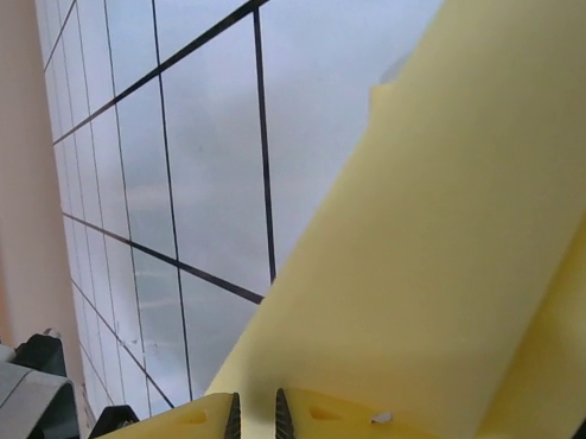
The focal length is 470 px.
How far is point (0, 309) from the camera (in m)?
0.71
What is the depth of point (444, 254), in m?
0.07
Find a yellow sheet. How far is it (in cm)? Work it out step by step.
Position in the image: (403, 300)
Edges: (334, 187), (535, 307)
Apparent size = sqrt((535 - 334)^2 + (307 - 187)^2) = 234 px
Physical size ≈ 3.7 cm
Distance from the camera = focal length * physical size / apparent size = 470 * 3.7 / 234 = 7.4 cm
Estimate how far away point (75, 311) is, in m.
0.72
